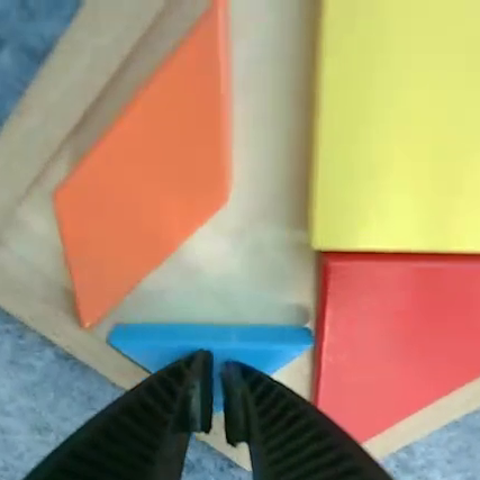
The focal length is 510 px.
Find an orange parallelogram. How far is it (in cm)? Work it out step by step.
Location: (148, 186)
Edges: (111, 127), (214, 213)
Size in the image = √((214 - 111)² + (213 - 127)²) = 134 px
Physical size ≈ 2.7 cm
Distance = focal length · physical size / size in the image = 510 · 2.7 / 134 = 10.3 cm
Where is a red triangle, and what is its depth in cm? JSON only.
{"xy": [422, 327], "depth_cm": 12.3}
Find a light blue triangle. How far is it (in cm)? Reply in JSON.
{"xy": [208, 341], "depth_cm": 12.7}
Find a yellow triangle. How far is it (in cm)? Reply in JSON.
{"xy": [422, 123], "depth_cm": 9.5}
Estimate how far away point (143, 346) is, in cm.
12.8
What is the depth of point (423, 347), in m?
0.13
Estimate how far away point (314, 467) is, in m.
0.09
